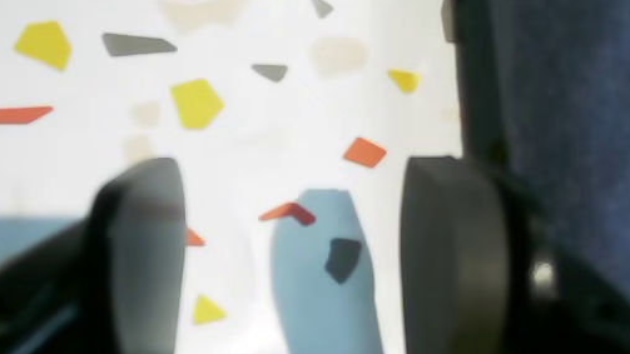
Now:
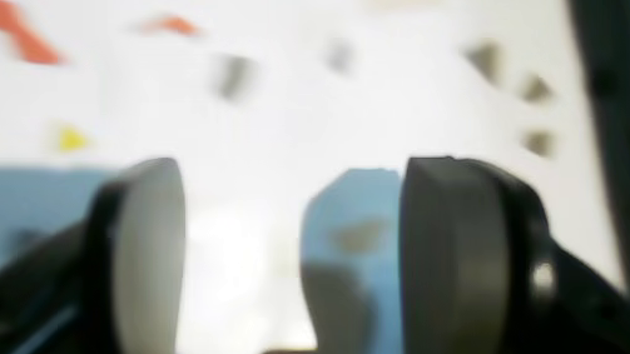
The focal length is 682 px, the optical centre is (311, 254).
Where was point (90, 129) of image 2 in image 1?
[229, 302]
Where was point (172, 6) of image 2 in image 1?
[298, 198]
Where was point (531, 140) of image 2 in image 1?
hidden
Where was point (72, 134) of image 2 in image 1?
[214, 306]
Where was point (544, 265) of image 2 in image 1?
on the gripper
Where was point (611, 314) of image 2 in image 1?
on the gripper
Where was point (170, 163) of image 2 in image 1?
on the gripper
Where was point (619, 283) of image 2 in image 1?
out of view
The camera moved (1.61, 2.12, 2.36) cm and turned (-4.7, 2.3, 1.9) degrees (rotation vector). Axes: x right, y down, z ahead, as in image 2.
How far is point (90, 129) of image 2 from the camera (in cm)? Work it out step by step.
Same point in image 1: (229, 302)
Lens distortion: small
With the camera's turn undone = (229, 302) rotated by (4.7, -2.3, -1.9) degrees = (202, 249)
Parallax in y = 249 - 129 = 120 px
Pixels from centre = 249 - 254 = -5 px
Depth = (focal length × move down - pixels from centre × move ahead) / parallax = (682 × 2.12 - (-5) × 2.36) / 120 = (1445.84 - (-11.8)) / 120 = 1457.64 / 120 = 12.1 cm
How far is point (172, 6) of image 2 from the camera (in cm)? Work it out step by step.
Same point in image 1: (298, 198)
Lens distortion: small
With the camera's turn undone = (298, 198) rotated by (4.7, -2.3, -1.9) degrees = (267, 142)
Parallax in y = 142 - 6 = 136 px
Pixels from centre = 142 - 254 = -112 px
Depth = (focal length × move down - pixels from centre × move ahead) / parallax = (682 × 2.12 - (-112) × 2.36) / 136 = (1445.84 - (-264.32)) / 136 = 1710.16 / 136 = 12.6 cm
